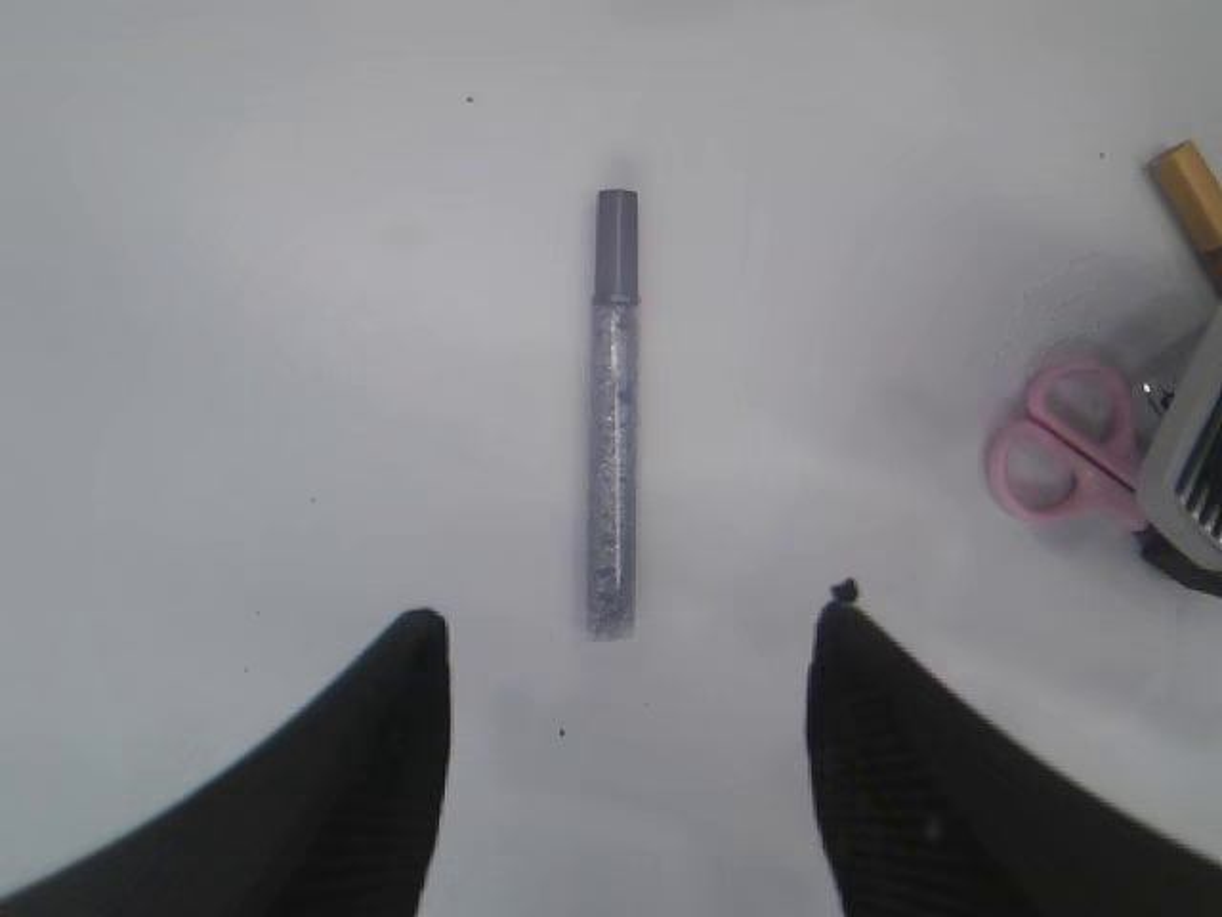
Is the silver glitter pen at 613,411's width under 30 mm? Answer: Yes.
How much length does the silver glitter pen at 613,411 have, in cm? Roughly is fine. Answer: 13 cm or so.
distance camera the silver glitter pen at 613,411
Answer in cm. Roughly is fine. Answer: The camera is 27 cm from the silver glitter pen at 613,411.
